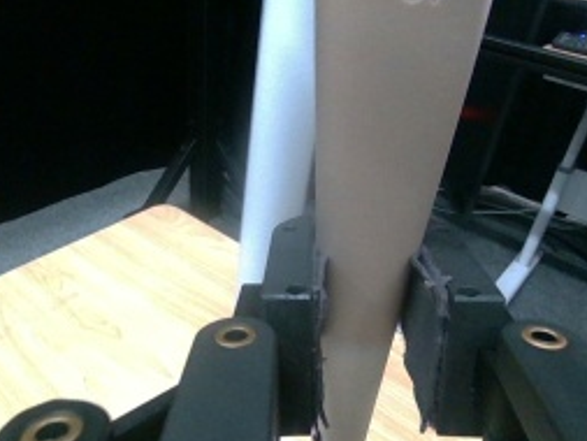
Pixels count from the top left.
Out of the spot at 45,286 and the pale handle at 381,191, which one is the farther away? the spot at 45,286
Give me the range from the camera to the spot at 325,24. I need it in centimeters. roughly 6.5 cm
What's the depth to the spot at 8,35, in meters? roughly 1.266 m
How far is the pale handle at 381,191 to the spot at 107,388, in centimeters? roughly 42.6 cm
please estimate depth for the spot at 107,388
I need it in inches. roughly 17.2 in
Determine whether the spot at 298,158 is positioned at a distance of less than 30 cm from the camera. yes
